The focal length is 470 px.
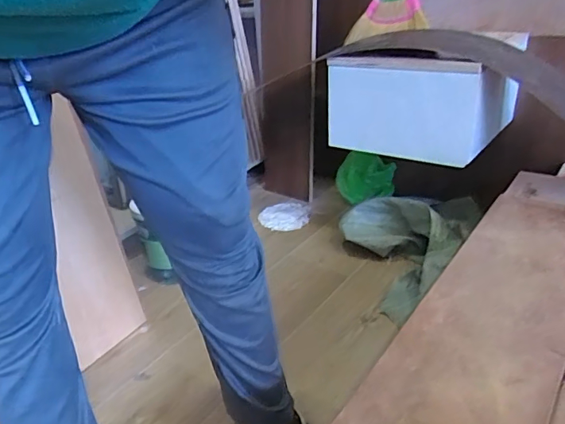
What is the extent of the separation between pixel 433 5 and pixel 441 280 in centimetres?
92.0

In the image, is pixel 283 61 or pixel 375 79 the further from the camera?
pixel 283 61

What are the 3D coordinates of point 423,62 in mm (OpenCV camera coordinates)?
(331, -349, 1173)

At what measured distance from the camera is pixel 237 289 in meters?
0.645

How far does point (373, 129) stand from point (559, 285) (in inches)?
24.32

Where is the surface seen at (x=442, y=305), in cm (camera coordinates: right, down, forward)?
(24.9, 14.9, 74.0)

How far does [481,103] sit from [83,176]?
0.886 m

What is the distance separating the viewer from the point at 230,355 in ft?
2.252

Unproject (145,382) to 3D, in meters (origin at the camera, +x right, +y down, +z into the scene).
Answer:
(-0.285, 0.355, 0.941)

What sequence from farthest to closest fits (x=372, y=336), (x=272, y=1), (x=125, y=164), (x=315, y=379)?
(x=272, y=1) → (x=372, y=336) → (x=315, y=379) → (x=125, y=164)

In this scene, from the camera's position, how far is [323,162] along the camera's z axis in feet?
5.373

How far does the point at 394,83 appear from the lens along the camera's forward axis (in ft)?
3.902

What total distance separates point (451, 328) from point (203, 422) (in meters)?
0.467

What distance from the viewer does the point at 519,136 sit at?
1.308 meters

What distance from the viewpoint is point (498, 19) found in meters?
1.323

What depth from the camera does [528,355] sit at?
634 mm

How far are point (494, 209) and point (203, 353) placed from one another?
715mm

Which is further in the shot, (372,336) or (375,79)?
(375,79)

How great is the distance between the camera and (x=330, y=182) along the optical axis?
5.344 feet

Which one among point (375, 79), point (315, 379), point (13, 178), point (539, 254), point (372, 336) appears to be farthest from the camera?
point (375, 79)

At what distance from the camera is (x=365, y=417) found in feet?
1.808

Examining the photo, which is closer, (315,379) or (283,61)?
(315,379)

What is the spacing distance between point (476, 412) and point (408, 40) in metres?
0.992
